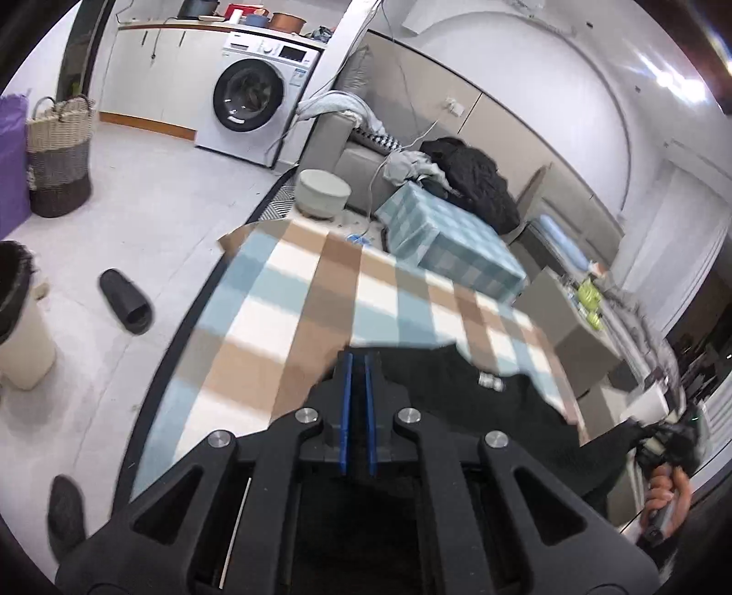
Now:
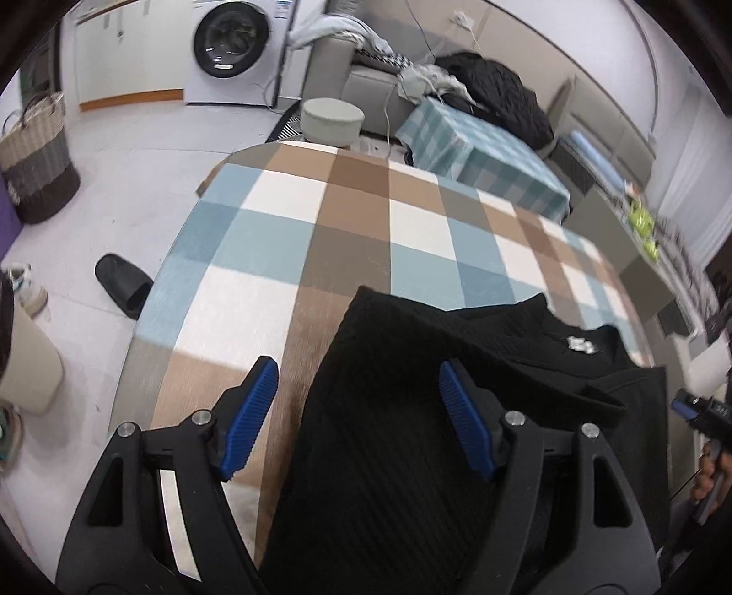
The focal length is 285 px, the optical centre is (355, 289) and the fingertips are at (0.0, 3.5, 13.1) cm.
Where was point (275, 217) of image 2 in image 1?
[287, 272]
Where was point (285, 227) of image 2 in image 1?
[293, 280]
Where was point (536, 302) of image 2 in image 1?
[450, 349]
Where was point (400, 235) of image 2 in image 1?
[363, 296]
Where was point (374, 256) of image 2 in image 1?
[345, 306]
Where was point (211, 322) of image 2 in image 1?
[249, 326]
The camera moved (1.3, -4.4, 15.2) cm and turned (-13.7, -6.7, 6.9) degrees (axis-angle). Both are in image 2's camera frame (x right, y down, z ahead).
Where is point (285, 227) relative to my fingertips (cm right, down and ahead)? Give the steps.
Match in image 1: (293, 280)
Lens distortion: small
With the camera's turn undone = (293, 280) rotated by (13.7, 6.7, -6.9) degrees = (321, 217)
Disparity in x = 321 - 285 = 36 px
Pixels from centre = 321 - 355 = -34 px
Depth = (focal length × move right - pixels from centre × move ahead) / disparity = (285 × 1.3 - (-34) × 15.2) / 36 = (370.5 - (-516.8)) / 36 = 887.3 / 36 = 24.6 cm
Right of the camera ≈ -6.2 cm
Down from the camera ≈ -5.5 cm
From the fingertips = (right, down, depth) - fingertips = (-6.2, -5.5, 24.6) - (0.0, 3.5, 13.1) = (-6.2, -9.0, 11.5) cm
Between the fingers? no
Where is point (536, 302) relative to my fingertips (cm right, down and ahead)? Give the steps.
Match in image 1: (450, 349)
Lens distortion: too large to triangulate
Depth by eye ≈ 25.7 cm
Right of the camera ≈ 19.2 cm
Down from the camera ≈ 1.4 cm
From the fingertips = (right, down, depth) - fingertips = (19.2, 1.4, 25.7) - (0.0, 3.5, 13.1) = (19.2, -2.1, 12.6) cm
Between the fingers? no
